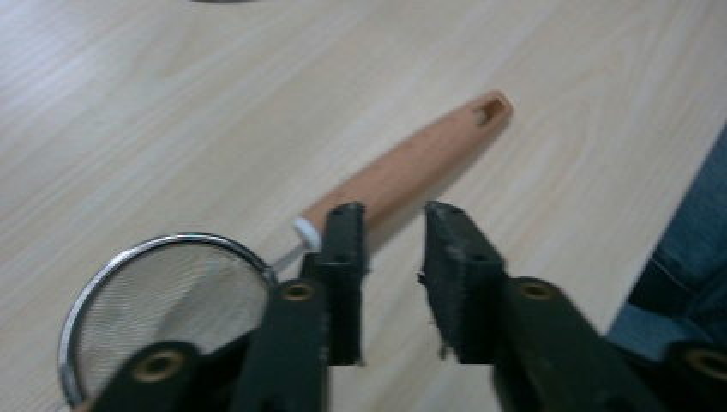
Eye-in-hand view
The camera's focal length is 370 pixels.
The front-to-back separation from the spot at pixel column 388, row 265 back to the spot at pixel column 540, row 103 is 3.6 centimetres.
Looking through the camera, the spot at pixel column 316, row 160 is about 18.0 centimetres away.
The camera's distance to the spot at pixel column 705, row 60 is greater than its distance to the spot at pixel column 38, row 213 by 4.7 centimetres.
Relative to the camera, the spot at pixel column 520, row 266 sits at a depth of 16.2 centimetres.
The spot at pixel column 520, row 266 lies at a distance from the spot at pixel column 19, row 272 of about 21.2 centimetres.
